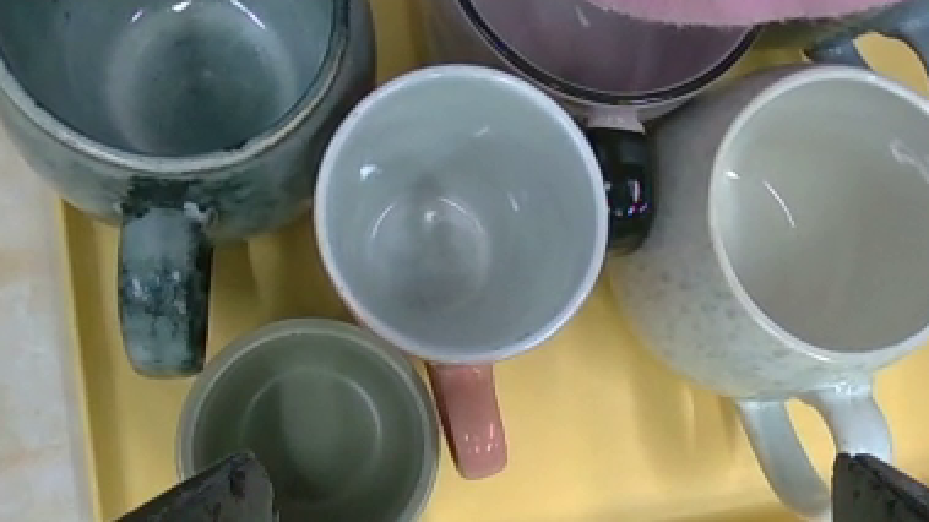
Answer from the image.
Moving straight along its axis, the tool tip reaches the level of the pink-handled cup located at 462,194 after 14.6 cm.
Moving straight along its axis, the tool tip reaches the level of the dark grey-green cup located at 172,35 after 17.2 cm.
Moving straight along its axis, the tool tip reaches the level of the yellow tray located at 636,464 after 9.9 cm.
